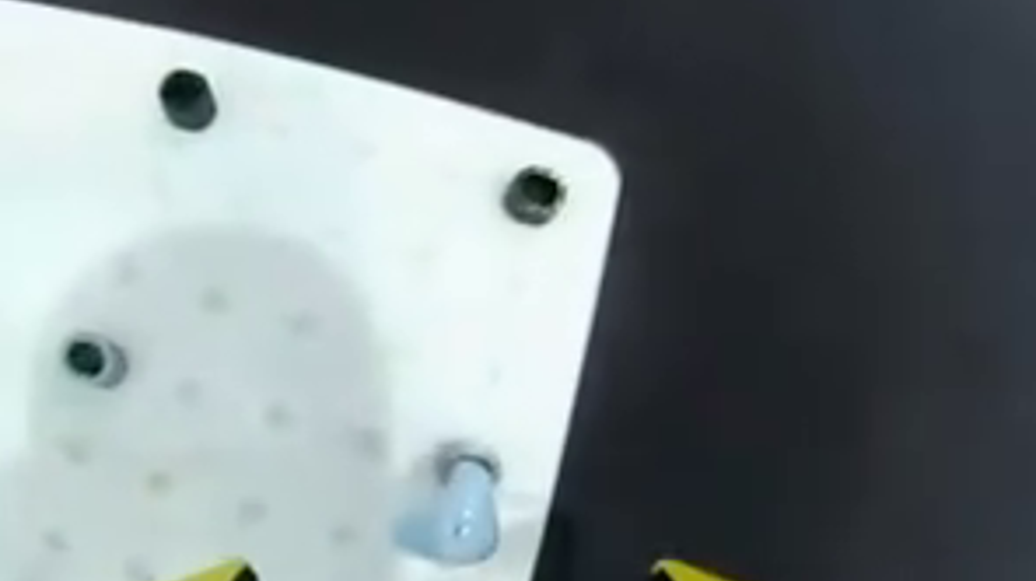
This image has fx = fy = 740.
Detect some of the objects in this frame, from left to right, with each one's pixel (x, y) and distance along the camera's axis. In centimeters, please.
1. black hex nut: [92, 358]; 13.4 cm
2. black hex nut: [187, 99]; 14.8 cm
3. light blue plastic part: [456, 523]; 12.6 cm
4. black hex nut: [533, 197]; 15.7 cm

